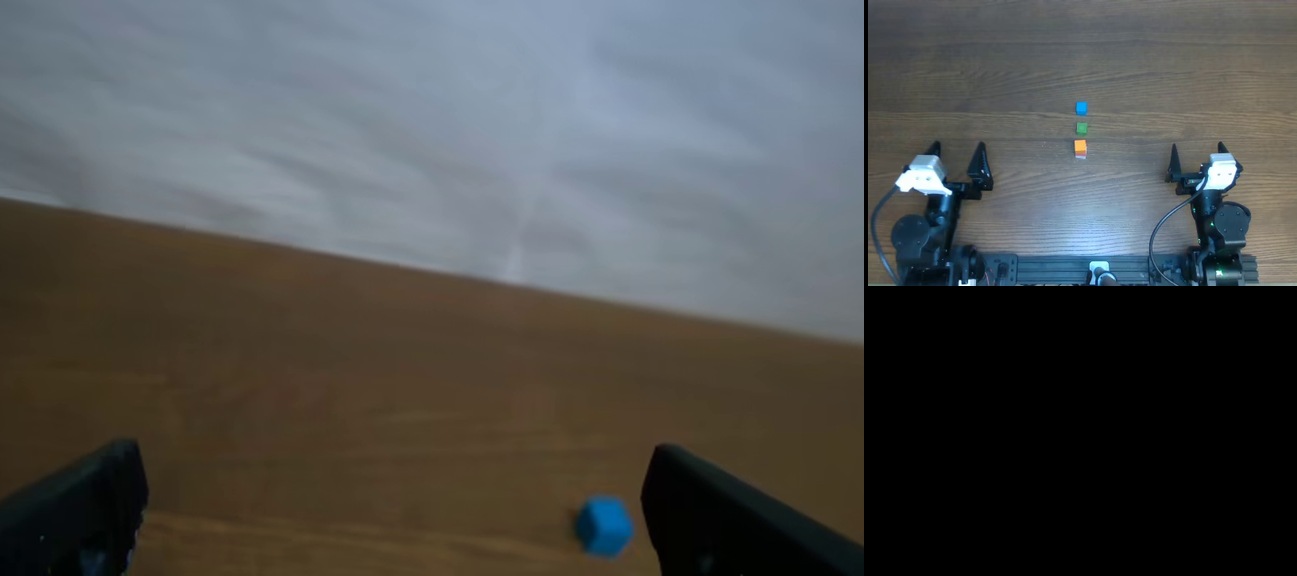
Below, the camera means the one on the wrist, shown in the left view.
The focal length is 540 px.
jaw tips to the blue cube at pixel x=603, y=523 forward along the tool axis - 199 mm
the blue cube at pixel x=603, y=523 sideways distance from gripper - Right by 140 mm
